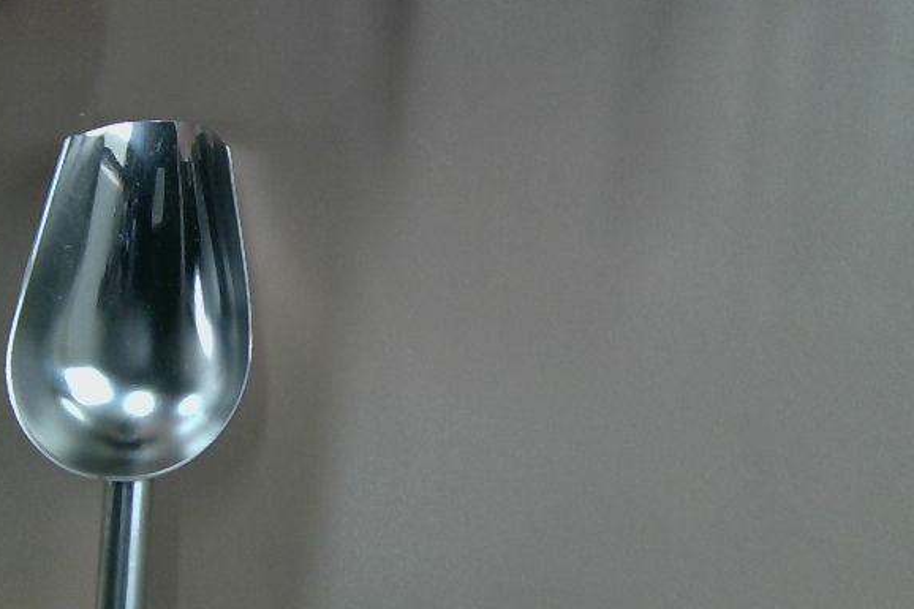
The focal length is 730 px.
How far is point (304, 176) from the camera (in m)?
0.313
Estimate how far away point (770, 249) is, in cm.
30.7
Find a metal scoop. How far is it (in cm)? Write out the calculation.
Pixel: (128, 347)
Endpoints: (9, 353), (237, 407)
Apparent size = √((237 - 9)² + (407 - 353)²) = 234 px
True size ≈ 9.1 cm
Depth = focal length · true size / apparent size = 730 · 9.1 / 234 = 28.4 cm
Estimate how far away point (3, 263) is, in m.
0.319
